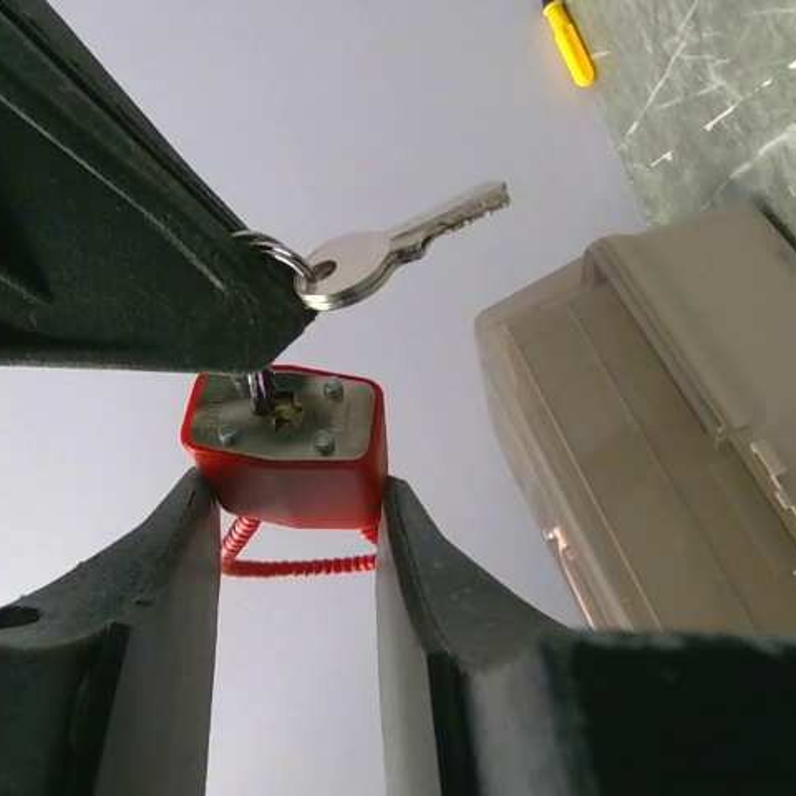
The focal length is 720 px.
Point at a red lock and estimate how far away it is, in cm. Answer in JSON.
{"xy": [296, 468], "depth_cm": 12.0}
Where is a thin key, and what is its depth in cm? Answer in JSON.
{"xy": [359, 257], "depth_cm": 10.9}
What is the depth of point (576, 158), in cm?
68.8
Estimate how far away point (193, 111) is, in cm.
70.4
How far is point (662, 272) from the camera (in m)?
0.469
